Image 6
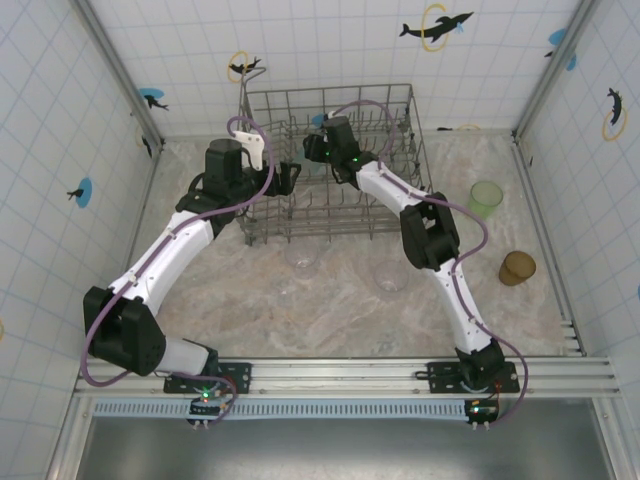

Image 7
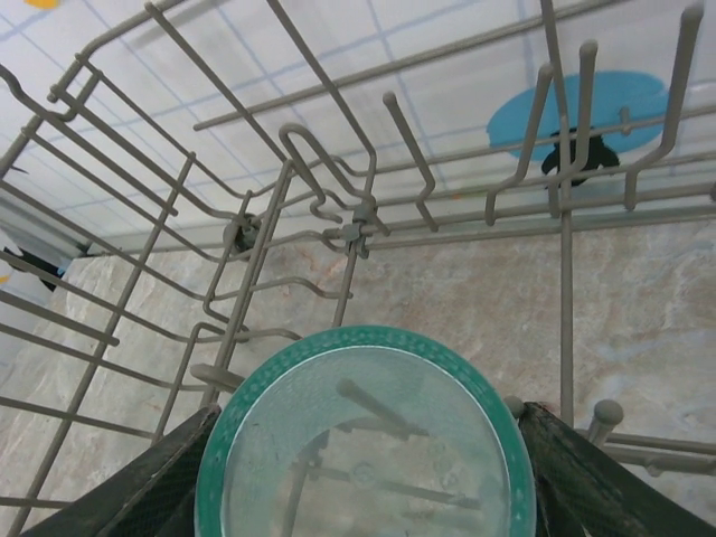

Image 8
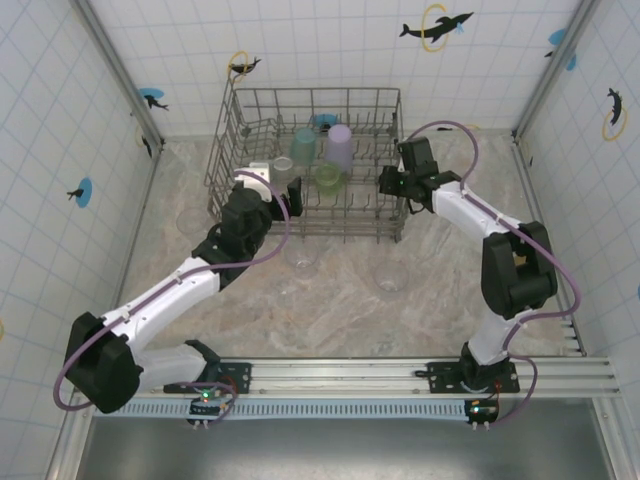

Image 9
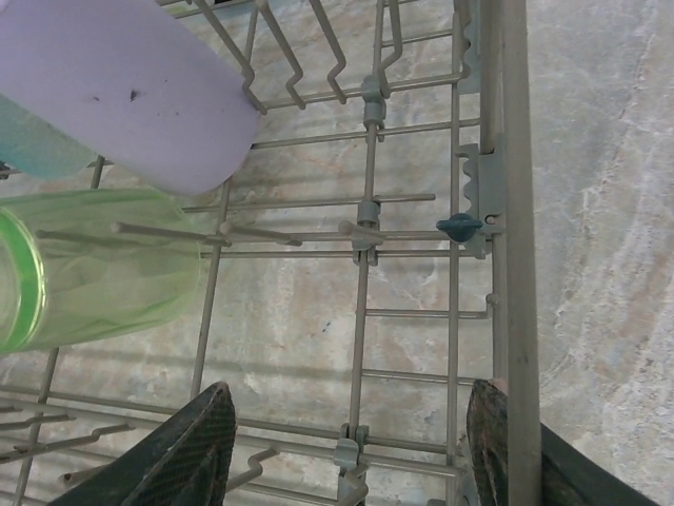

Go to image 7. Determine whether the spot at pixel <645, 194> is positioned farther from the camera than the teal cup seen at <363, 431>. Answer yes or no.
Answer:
yes
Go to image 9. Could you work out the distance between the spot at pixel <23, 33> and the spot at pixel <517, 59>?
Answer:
roughly 15.1 cm
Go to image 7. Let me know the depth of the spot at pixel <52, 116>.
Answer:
roughly 21.9 cm
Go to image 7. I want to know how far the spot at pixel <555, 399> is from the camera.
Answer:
roughly 19.5 cm
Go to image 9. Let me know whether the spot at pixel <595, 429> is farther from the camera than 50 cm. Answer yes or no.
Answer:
no
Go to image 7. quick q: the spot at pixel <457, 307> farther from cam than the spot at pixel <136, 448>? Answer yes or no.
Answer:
no
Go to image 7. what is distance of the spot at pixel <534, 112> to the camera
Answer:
roughly 14.8 cm
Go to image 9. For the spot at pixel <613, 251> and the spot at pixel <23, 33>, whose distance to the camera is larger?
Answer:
the spot at pixel <613, 251>
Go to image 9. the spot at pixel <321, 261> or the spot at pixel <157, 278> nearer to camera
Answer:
the spot at pixel <157, 278>
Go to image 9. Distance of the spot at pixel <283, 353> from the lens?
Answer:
roughly 24.5 cm
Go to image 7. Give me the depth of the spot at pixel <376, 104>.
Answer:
roughly 25.4 cm
